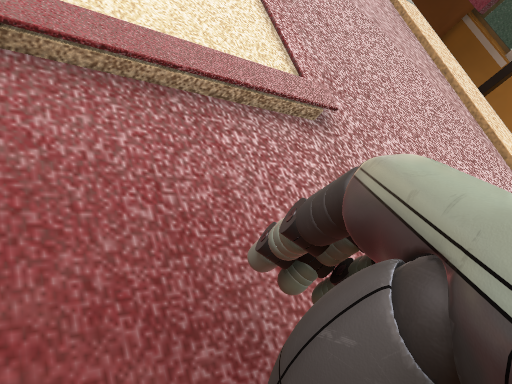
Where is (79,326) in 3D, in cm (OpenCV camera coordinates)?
(-9.4, 7.1, 23.2)

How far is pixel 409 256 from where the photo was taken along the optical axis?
0.101m

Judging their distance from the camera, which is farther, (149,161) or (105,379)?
(149,161)

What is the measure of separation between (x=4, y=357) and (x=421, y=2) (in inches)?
108.10

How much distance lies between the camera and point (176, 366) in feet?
0.824

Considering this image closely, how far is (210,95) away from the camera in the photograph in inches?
16.59

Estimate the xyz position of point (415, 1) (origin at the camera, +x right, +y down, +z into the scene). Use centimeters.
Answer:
(89.0, -106.3, 244.6)

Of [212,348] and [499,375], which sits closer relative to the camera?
[499,375]

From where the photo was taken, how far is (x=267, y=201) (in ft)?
1.258

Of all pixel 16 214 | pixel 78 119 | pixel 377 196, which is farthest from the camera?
pixel 78 119

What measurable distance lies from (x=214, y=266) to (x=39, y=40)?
20.3 centimetres

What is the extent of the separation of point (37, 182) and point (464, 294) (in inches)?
10.00

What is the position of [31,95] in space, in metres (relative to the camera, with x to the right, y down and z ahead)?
(-0.153, -0.066, 0.299)

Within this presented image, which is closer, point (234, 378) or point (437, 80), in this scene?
point (234, 378)

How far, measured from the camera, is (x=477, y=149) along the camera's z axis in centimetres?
84.7

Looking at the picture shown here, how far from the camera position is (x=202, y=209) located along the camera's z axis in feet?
1.091

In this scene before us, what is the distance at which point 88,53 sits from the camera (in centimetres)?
33.5

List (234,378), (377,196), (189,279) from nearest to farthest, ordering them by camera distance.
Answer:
(377,196), (234,378), (189,279)

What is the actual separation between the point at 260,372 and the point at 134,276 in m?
0.101

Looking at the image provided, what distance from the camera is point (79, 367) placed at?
22.1cm

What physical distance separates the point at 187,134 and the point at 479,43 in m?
2.778

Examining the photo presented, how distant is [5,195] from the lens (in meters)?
0.249
